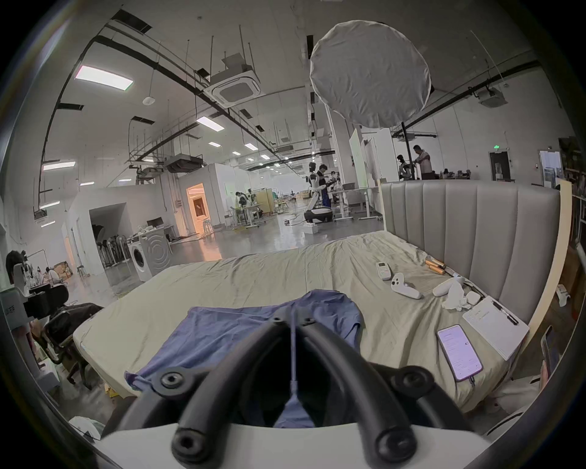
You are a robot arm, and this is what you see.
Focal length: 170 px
**Question:** How distant is pixel <179, 244> from pixel <412, 113> (feet)?
**Answer:** 24.9 feet

**Question:** How distant is pixel <189, 179> from pixel <410, 103> (feet)?
**Answer:** 28.1 feet

**Question:** How distant is pixel <264, 105> from pixel <163, 278> (feet)?
**Answer:** 25.4 feet

**Question:** What's the depth of pixel <410, 103> in this frame (feet)?
**Answer:** 2.4 feet

